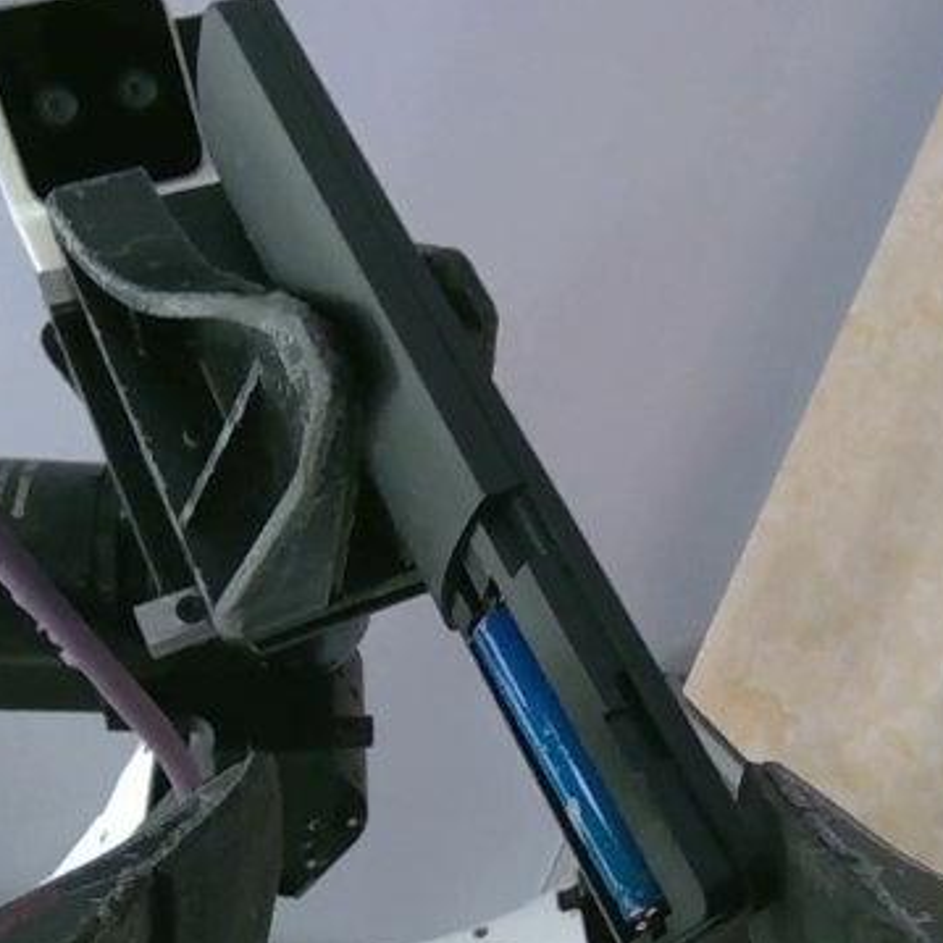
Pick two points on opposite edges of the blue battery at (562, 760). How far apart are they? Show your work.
Actual size ≈ 4.3 cm
Opposite edges: (484, 615), (648, 918)
Size in the image = √((648 - 484)² + (918 - 615)²) = 345 px
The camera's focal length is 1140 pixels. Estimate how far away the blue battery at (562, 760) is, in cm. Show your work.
Distance from the camera = focal length × actual size / size in the image = 1140 × 4.3 / 345 = 14.2 cm
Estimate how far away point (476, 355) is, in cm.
14.4
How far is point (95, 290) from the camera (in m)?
0.228
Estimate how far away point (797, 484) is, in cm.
70.4
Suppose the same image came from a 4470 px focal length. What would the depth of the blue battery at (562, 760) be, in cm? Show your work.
Distance from the camera = focal length × actual size / size in the image = 4470 × 4.3 / 345 = 55.7 cm
